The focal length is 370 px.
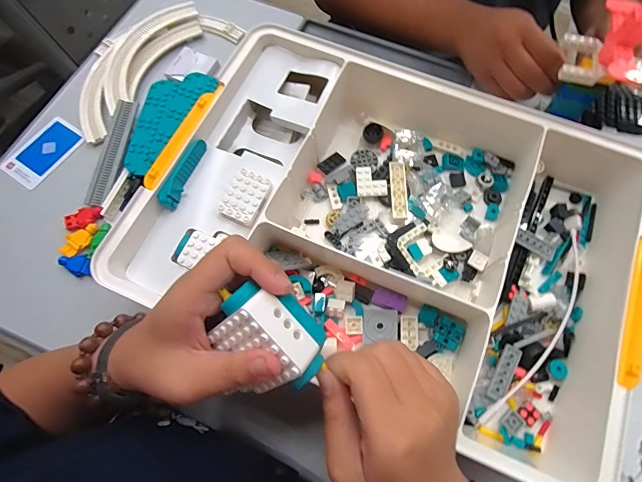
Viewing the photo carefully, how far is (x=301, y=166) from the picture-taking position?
1.186 ft

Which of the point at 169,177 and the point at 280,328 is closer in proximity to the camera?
the point at 280,328

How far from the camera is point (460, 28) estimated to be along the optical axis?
418 mm

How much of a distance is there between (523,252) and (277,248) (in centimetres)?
24.6

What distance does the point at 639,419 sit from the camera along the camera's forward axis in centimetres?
31.4

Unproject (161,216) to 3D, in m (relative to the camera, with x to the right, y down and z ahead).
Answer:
(-0.142, -0.023, 0.345)

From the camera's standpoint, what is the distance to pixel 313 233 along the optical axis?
0.385 metres

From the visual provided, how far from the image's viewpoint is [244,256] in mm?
199

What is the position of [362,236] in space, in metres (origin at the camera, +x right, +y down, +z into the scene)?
(0.043, -0.005, 0.374)

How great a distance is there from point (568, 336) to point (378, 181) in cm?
23.3

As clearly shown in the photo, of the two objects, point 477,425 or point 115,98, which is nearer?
point 477,425

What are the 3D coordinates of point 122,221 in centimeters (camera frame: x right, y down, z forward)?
(-16.5, -1.7, 32.3)

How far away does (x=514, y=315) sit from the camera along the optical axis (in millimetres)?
329

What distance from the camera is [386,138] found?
1.318 feet

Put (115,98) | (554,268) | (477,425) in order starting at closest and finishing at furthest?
1. (477,425)
2. (554,268)
3. (115,98)

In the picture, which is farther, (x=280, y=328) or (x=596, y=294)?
(x=596, y=294)

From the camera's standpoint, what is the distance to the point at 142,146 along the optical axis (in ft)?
1.359

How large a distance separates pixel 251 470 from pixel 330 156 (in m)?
0.297

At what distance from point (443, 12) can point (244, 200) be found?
342 mm

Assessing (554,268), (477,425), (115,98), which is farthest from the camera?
(115,98)

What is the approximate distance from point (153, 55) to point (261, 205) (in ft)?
0.981

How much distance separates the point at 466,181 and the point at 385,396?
273 mm

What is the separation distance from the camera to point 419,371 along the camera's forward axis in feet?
0.691
